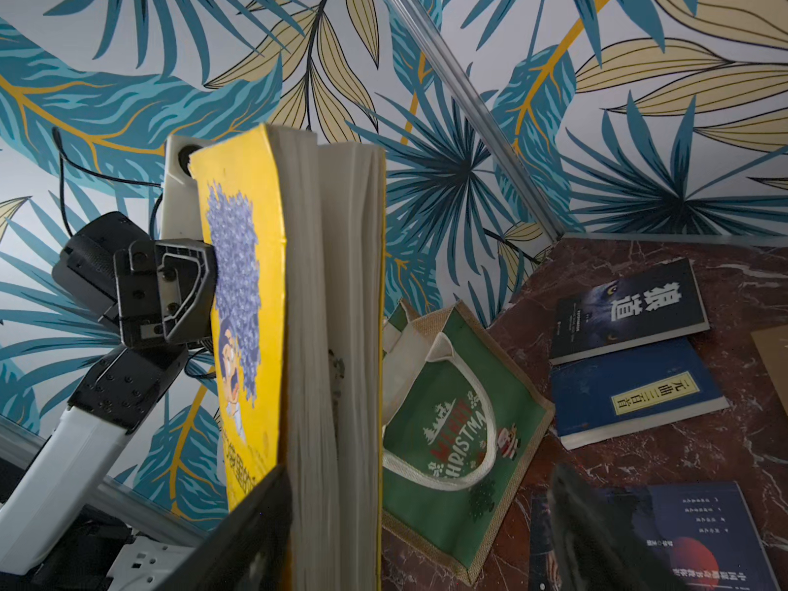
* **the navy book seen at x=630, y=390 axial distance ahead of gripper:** 27.4 cm
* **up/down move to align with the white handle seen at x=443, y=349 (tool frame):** 15.2 cm down
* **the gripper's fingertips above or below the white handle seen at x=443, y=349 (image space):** below
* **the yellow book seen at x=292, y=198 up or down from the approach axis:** up
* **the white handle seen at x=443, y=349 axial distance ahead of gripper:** 26.8 cm
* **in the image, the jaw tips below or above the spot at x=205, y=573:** above
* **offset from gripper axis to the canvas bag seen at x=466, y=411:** 6.2 cm to the right, 24.0 cm down
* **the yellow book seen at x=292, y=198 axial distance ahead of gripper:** 3.8 cm
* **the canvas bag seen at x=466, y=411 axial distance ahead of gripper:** 26.3 cm
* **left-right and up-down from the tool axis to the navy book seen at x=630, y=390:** 27.7 cm to the right, 21.6 cm down
